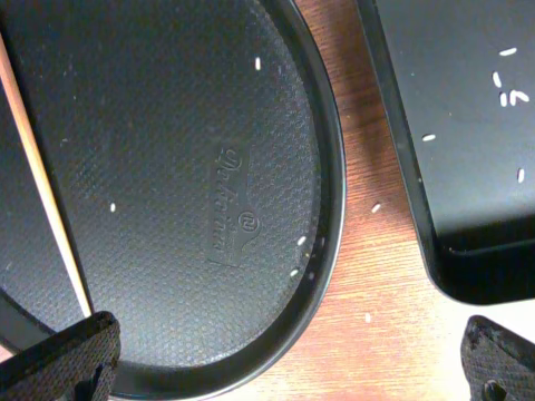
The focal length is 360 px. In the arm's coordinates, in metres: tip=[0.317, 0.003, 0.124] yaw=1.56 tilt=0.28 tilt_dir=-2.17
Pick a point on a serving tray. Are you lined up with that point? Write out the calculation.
Serving tray: at (214, 223)
Spot straight below the gripper: (338, 208)
Error right in the image: about -0.083 m
Error up in the image: about -0.021 m
Image right, in the arm's axes = (cos(yaw), sin(yaw)) = (cos(1.56), sin(1.56)) = (0.011, 1.000)
Image up, in the arm's axes = (-sin(yaw), cos(yaw)) = (-1.000, 0.011)
Move = error right * image right + error up * image up = -0.083 * (0.011, 1.000) + (-0.021) * (-1.000, 0.011) = (0.020, -0.083) m
Goal = tip + move = (0.317, 0.003) + (0.020, -0.083) = (0.337, -0.080) m
Length of the move = sqrt(0.020^2 + (-0.083)^2) = 0.085 m
Lined up (within 0.02 m)? 0.085 >= 0.02, so no
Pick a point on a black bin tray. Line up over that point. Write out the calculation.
Black bin tray: at (470, 167)
Spot straight below the gripper: (338, 208)
Error right in the image: about 0.069 m
Error up in the image: about 0.025 m
Image right, in the arm's axes = (cos(yaw), sin(yaw)) = (cos(1.56), sin(1.56)) = (0.011, 1.000)
Image up, in the arm's axes = (-sin(yaw), cos(yaw)) = (-1.000, 0.011)
Move = error right * image right + error up * image up = 0.069 * (0.011, 1.000) + 0.025 * (-1.000, 0.011) = (-0.024, 0.069) m
Goal = tip + move = (0.317, 0.003) + (-0.024, 0.069) = (0.293, 0.072) m
Length of the move = sqrt((-0.024)^2 + 0.069^2) = 0.073 m
Already lined up (within 0.02 m)? 0.073 >= 0.02, so no
